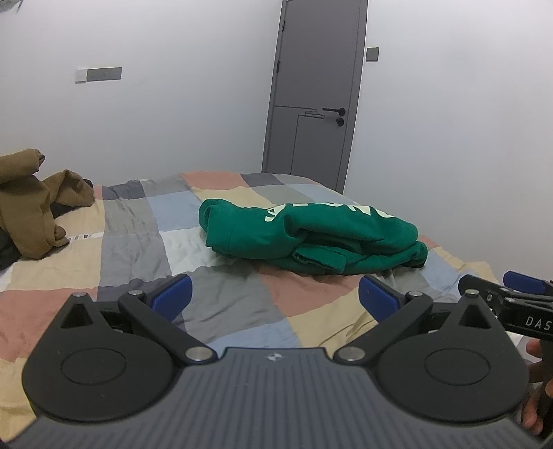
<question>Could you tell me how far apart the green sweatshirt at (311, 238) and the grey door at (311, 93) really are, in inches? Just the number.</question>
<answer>59.7</answer>
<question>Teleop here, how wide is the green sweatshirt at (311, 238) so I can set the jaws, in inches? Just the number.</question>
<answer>5.9</answer>
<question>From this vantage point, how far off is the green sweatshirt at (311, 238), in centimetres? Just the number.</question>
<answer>53.6</answer>
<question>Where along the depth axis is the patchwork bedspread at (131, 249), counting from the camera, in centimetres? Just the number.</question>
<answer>52.0</answer>
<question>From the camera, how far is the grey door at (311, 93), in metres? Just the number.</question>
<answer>1.707</answer>
